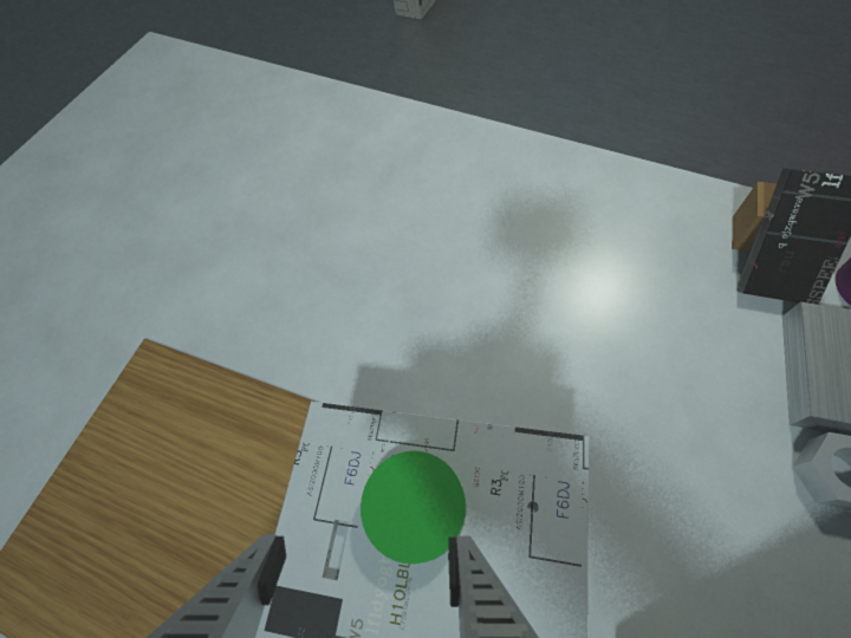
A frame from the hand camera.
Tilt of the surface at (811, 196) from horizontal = 50°
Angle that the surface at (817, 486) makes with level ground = 90°
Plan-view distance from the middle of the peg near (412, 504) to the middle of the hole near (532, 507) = 5.8cm
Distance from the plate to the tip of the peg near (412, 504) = 1.2cm
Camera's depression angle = 62°
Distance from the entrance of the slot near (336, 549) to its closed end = 0.7cm
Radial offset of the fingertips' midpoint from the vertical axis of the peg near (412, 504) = 2.1cm
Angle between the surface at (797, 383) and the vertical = 0°
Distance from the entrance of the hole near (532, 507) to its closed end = 0.3cm
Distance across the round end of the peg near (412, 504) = 5.1cm
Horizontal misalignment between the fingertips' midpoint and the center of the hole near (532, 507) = 5.6cm
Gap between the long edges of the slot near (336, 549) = 0.8cm
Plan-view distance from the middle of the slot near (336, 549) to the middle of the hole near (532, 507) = 10.0cm
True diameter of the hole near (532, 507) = 0.5cm
